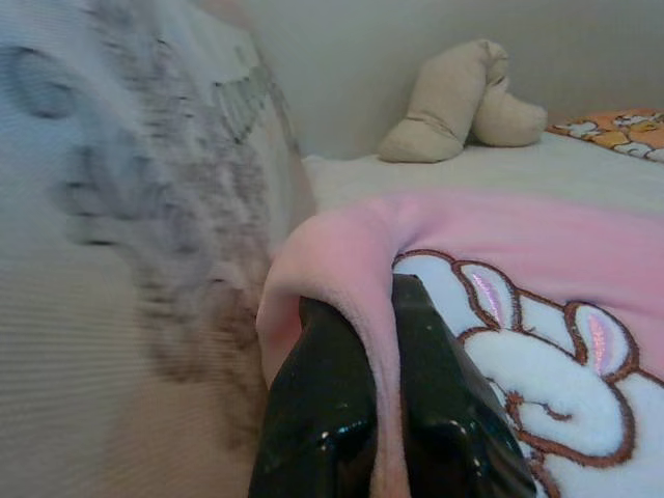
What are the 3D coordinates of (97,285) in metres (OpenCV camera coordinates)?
(-0.074, 0.011, 0.130)

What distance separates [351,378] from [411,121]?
122.0 centimetres

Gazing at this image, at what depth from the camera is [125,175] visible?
0.169 meters

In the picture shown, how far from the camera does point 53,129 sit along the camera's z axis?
13.6 cm

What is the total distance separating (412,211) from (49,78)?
0.439 ft

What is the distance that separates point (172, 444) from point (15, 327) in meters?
0.067

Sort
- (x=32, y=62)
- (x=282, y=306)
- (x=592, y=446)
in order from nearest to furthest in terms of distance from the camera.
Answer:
(x=592, y=446)
(x=282, y=306)
(x=32, y=62)

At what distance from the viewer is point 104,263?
0.446 ft

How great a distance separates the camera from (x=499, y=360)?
0.303 ft

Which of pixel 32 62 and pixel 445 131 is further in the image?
pixel 445 131

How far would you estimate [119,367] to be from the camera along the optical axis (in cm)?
12.9

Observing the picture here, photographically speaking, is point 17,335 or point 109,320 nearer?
point 17,335

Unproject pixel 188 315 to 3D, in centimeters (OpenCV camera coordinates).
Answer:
(-6.2, 2.7, 17.8)

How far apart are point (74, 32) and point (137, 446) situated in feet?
0.549

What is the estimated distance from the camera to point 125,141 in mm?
181

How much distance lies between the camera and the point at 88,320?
0.122m

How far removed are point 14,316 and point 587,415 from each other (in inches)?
5.15

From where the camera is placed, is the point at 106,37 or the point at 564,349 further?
the point at 106,37

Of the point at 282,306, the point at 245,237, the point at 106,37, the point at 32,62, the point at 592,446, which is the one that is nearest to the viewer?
the point at 592,446

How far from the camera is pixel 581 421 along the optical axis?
83 mm

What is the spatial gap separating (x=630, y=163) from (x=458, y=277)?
111.9 centimetres

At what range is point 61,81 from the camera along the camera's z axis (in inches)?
5.97

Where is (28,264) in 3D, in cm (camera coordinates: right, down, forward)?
(-8.0, 0.3, 10.9)
